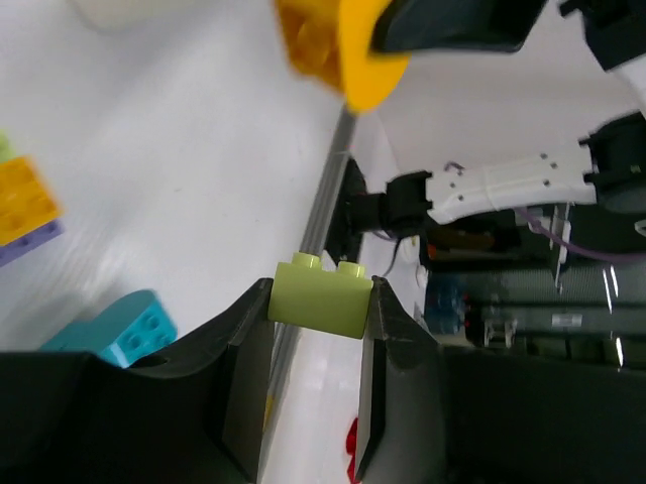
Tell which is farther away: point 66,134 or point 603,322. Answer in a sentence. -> Point 603,322 is the more distant one.
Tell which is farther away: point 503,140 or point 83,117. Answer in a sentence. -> Point 503,140 is the more distant one.
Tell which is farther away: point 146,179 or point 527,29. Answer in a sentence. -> Point 146,179 is the more distant one.
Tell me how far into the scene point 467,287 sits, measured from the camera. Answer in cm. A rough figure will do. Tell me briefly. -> About 440 centimeters from the camera.
